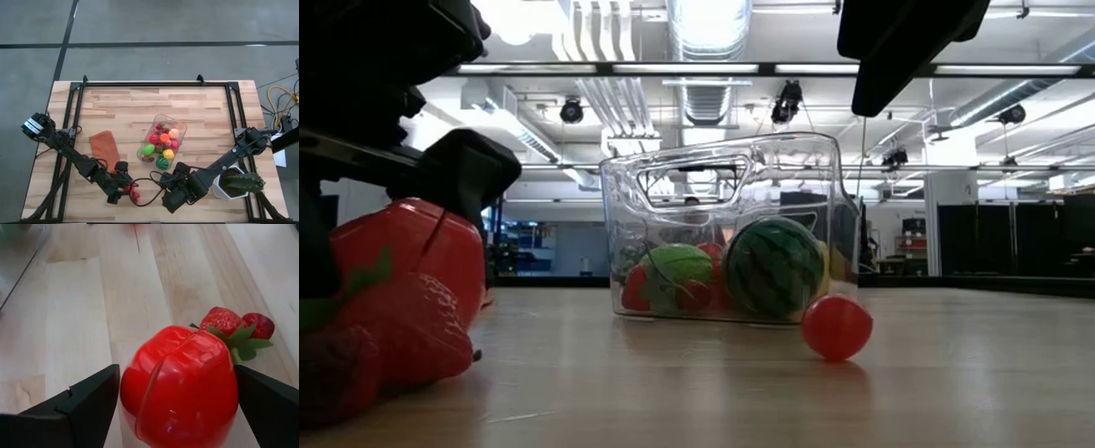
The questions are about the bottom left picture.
Operator: How far are the pincers' tips from the red pepper at pixel (179, 387)?
[A] 3.1 centimetres [B] 1.7 centimetres [C] 1.0 centimetres
Robot: A
